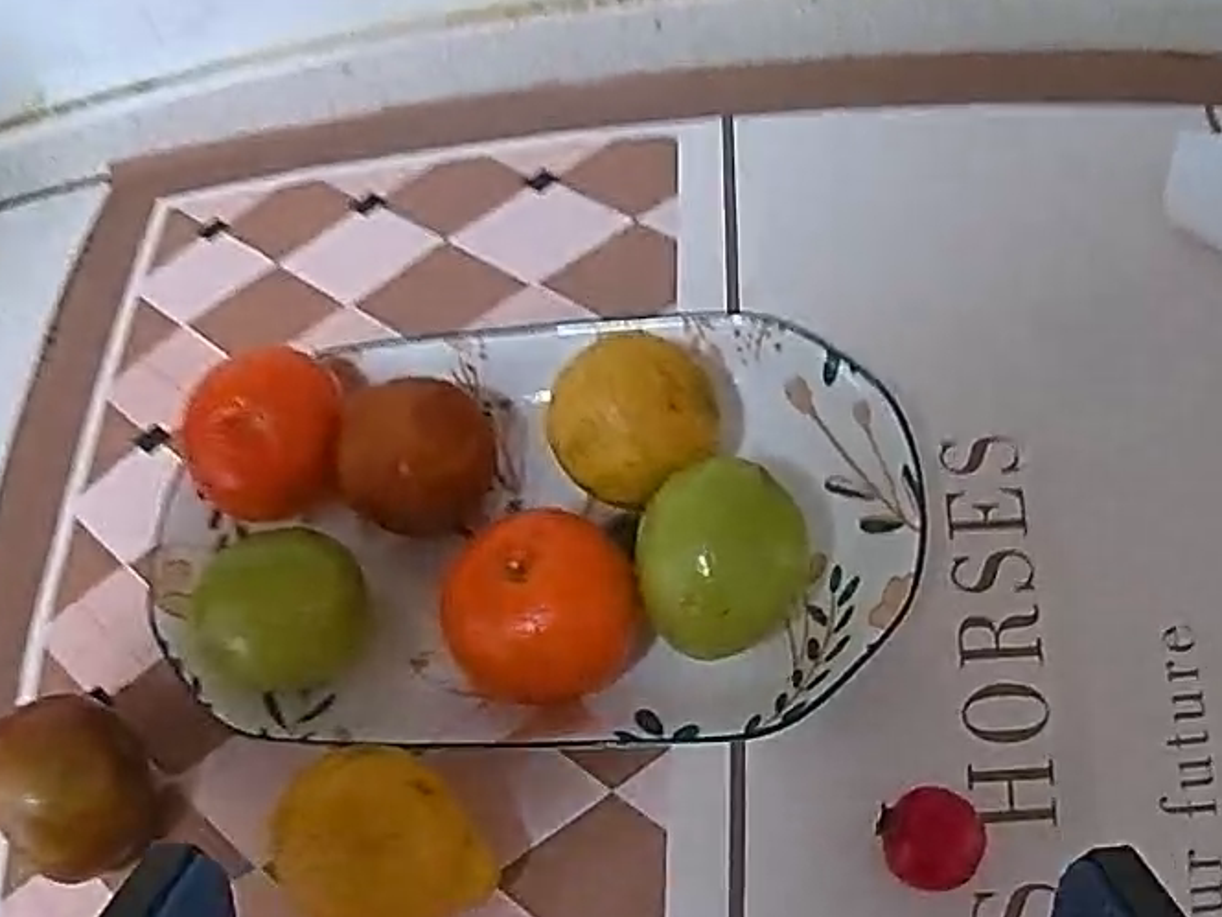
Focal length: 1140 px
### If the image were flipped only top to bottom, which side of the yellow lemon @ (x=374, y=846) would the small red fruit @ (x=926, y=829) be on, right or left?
right

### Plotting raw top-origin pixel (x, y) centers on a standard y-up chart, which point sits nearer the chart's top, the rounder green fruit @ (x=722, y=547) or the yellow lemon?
the yellow lemon

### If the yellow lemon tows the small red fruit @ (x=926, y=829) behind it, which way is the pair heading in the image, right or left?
left

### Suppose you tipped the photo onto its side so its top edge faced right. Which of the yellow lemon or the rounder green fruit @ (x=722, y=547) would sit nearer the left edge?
the yellow lemon

